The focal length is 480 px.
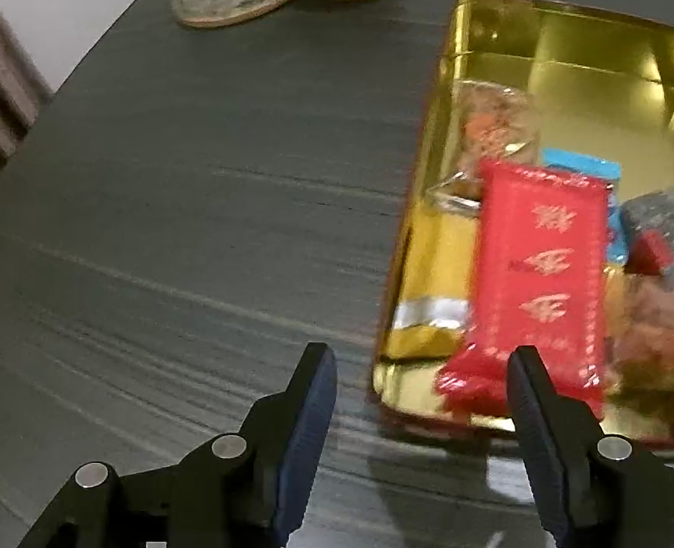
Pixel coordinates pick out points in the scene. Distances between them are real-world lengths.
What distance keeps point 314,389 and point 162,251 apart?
0.175 meters

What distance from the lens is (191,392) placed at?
0.210 m

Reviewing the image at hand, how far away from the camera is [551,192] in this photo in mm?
182

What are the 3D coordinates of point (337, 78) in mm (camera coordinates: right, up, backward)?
(-2, 123, -285)

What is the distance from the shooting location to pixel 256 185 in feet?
0.842

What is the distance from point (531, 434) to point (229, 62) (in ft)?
1.026

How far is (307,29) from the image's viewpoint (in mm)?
316

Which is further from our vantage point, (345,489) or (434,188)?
(434,188)

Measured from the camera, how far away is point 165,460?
0.198 metres

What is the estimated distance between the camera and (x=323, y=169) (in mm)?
253

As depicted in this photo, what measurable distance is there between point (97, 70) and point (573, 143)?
0.373 metres

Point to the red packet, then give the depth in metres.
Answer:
(536, 281), 0.165 metres

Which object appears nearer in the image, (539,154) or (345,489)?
(345,489)

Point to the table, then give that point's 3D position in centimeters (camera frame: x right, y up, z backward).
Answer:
(168, 204), at (-9.8, 3.8, -26.2)

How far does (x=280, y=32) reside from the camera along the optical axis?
32.0 centimetres

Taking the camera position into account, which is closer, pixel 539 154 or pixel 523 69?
pixel 539 154

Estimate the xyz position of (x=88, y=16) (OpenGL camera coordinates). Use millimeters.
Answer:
(-406, 378, -590)

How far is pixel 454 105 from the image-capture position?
23.6 cm

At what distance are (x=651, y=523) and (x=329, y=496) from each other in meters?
0.147
